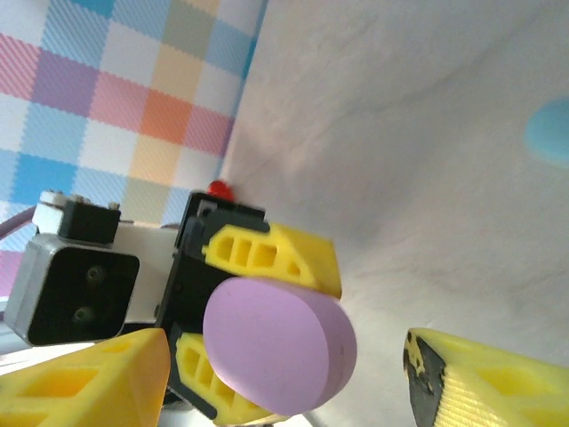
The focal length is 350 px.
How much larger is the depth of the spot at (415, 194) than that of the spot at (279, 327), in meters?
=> about 0.223 meters
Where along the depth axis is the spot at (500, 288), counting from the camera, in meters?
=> about 0.264 meters
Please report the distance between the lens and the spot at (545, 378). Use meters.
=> about 0.064 meters
